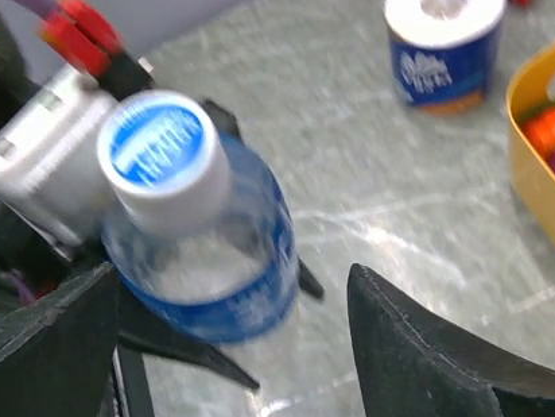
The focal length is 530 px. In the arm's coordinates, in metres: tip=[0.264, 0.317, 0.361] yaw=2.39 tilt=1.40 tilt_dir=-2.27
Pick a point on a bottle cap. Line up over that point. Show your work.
Bottle cap: at (162, 157)
Going straight down, the gripper lands at: (253, 300)
Gap right in the image ≈ -0.004 m
Gap up in the image ≈ 0.016 m
Image right, in the arm's axes = (cos(yaw), sin(yaw)) = (cos(2.39), sin(2.39)) = (-0.731, 0.683)
Image up, in the arm's axes = (-sin(yaw), cos(yaw)) = (-0.683, -0.731)
Move = gap right × image right + gap up × image up = -0.004 × (-0.731, 0.683) + 0.016 × (-0.683, -0.731) = (-0.008, -0.014) m
Goal = tip + move = (0.264, 0.317) + (-0.008, -0.014) = (0.256, 0.303) m
Length of the move = √((-0.008)² + (-0.014)²) = 0.016 m
Lined up before moving (within 0.02 m)? 0.016 < 0.02, so yes
